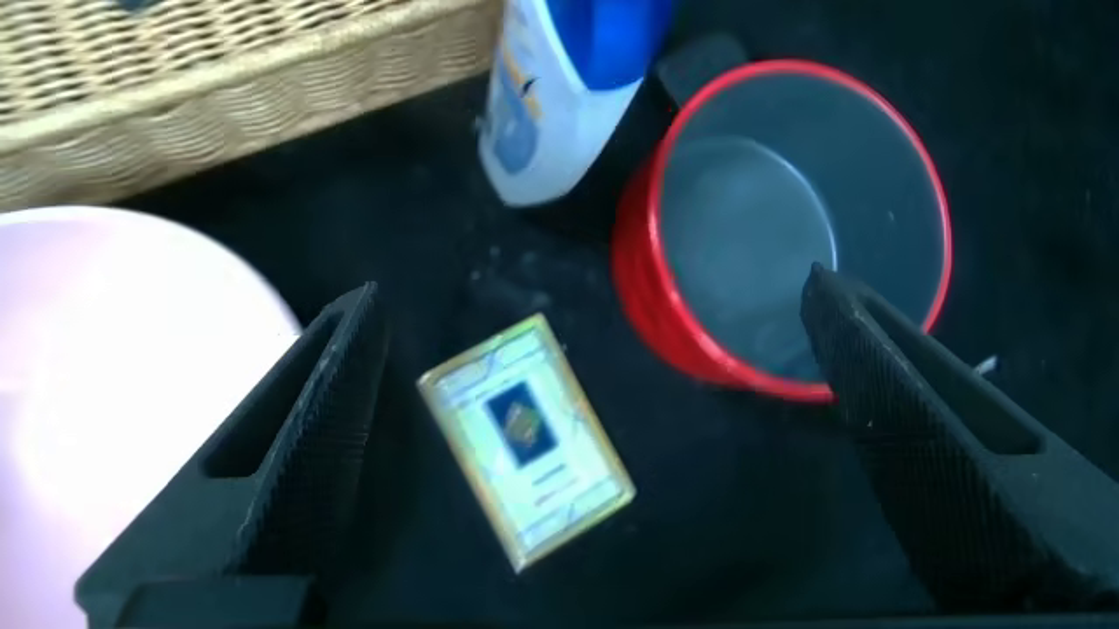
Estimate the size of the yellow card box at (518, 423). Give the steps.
Physical span ≈ 9.6 cm
Edges: (478, 346), (577, 533)
Span in the image = √((577 − 478)² + (533 − 346)²) = 212 px
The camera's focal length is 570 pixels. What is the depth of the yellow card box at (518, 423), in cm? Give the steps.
Distance from the camera = focal length × physical span ÷ span in the image = 570 × 9.6 ÷ 212 = 25.8 cm
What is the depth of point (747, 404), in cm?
29.6
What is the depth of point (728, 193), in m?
0.308
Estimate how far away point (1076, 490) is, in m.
0.069
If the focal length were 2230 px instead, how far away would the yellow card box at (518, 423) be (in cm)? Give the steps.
Distance from the camera = focal length × physical span ÷ span in the image = 2230 × 9.6 ÷ 212 = 101.0 cm
